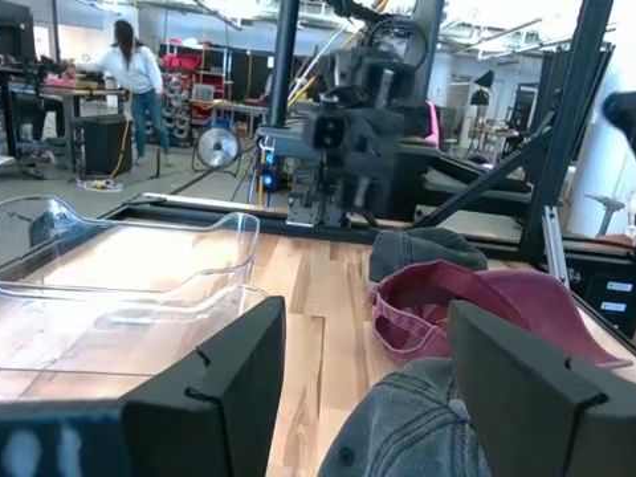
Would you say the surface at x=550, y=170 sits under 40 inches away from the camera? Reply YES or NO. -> YES
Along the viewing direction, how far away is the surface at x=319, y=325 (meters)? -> 0.39 meters
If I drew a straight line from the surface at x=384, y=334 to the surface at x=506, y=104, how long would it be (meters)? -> 3.42 meters
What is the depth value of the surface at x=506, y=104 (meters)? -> 3.28 meters
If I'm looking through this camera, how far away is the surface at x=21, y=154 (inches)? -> 133 inches
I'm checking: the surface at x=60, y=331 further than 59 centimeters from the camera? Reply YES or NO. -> NO
